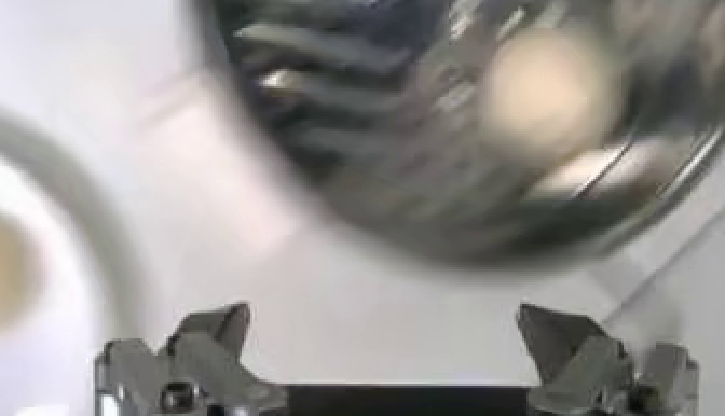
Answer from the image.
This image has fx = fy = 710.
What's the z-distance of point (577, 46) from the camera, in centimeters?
38.4cm.

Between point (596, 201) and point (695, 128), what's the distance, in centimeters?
6.4cm.

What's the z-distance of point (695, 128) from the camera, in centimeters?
35.3cm.

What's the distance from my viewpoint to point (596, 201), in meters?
0.349m.

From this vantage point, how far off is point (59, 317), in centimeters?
48.8cm.

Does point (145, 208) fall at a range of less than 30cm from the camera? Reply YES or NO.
NO.

